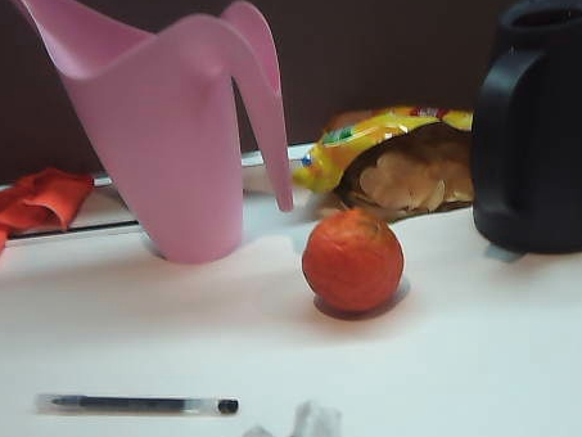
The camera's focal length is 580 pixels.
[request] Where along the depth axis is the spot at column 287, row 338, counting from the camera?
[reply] ~44.0 cm
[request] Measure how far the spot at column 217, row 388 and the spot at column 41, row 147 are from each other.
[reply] ~52.5 cm
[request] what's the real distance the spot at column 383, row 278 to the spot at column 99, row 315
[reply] ~26.6 cm
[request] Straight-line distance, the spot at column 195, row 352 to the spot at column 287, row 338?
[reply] ~7.1 cm
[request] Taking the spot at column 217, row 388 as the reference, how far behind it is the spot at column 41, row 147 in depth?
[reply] ~39.4 cm
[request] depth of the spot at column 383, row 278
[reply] ~42.0 cm
